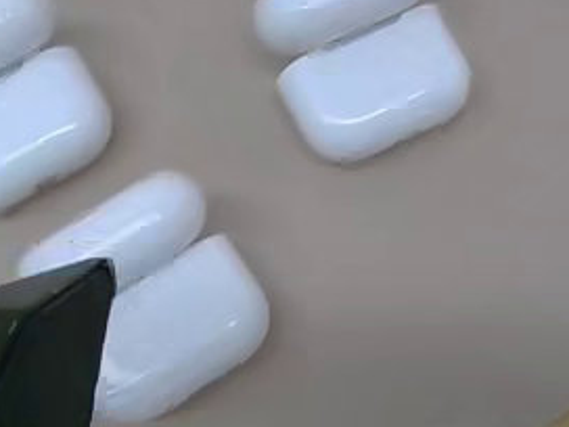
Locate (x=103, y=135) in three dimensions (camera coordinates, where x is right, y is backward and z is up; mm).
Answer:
(-46, -213, 20)

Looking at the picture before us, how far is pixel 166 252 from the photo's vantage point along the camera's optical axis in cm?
19.5

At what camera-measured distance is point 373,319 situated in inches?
8.25

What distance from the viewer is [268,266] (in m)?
0.21

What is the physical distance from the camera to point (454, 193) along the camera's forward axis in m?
0.22

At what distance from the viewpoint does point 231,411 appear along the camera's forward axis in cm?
20.3

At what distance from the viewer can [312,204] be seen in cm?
21.8

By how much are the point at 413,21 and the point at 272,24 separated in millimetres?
37

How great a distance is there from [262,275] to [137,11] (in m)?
0.09

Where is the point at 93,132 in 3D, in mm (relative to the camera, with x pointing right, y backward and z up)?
(-48, -211, 20)

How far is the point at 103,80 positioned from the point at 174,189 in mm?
53

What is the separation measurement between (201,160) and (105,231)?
1.62 inches

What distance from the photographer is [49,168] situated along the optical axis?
0.687 ft

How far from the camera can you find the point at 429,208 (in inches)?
8.56

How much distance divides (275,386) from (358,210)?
0.167ft

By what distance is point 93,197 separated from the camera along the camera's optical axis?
219mm

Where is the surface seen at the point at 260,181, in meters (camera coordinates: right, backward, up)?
(-0.006, -0.220, 0.009)
